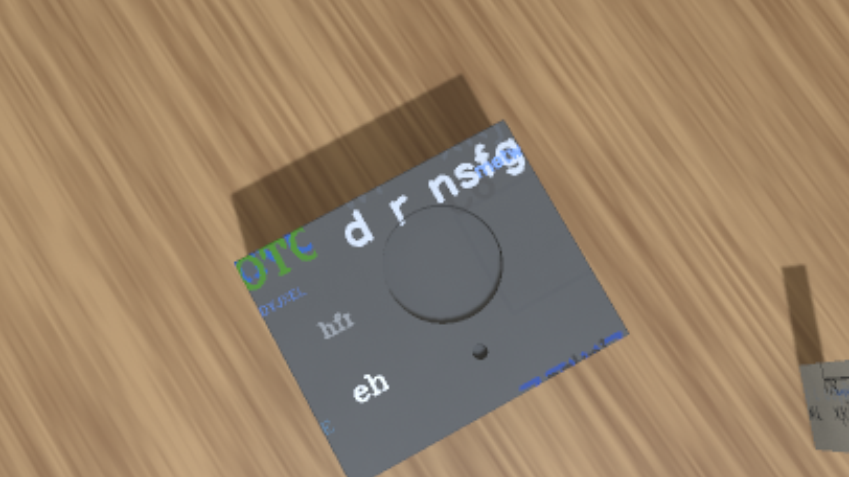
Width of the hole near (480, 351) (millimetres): 5 mm
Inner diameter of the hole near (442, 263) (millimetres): 41 mm
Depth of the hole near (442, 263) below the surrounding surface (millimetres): 4 mm
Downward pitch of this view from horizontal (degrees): 79°
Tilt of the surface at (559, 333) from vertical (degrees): 90°
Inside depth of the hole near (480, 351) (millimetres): 4 mm
